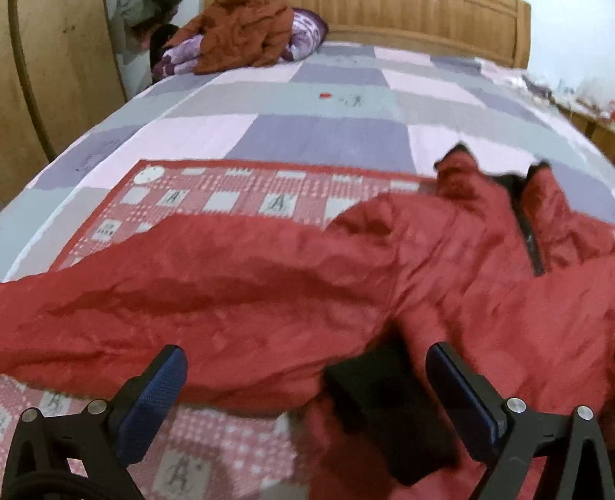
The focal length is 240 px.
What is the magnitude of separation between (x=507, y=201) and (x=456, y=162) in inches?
3.00

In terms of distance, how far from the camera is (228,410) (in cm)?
15.0

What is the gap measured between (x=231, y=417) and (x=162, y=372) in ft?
0.34

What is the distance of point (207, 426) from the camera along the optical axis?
14.1 cm

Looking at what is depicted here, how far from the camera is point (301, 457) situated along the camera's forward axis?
13.0 cm

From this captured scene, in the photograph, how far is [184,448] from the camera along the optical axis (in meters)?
0.12

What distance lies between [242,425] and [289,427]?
35mm

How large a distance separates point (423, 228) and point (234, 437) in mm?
219

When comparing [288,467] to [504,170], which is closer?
[288,467]

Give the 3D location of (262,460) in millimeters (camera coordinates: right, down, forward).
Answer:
(-30, 143, 127)

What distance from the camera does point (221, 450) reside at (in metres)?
0.13

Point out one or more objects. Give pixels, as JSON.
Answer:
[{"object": "black cuff", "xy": [384, 415]}, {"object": "wooden headboard", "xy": [423, 27]}, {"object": "large red padded jacket", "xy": [346, 277]}, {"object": "wooden wardrobe", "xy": [50, 77]}, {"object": "red patterned blanket", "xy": [215, 200]}]

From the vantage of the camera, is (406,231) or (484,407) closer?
(484,407)

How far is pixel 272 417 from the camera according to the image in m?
0.15

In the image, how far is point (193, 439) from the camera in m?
0.13

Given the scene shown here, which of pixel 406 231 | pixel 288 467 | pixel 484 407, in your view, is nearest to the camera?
pixel 484 407

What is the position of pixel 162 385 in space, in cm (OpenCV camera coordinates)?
(-5.3, 4.8, 7.2)

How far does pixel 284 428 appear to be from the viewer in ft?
0.47
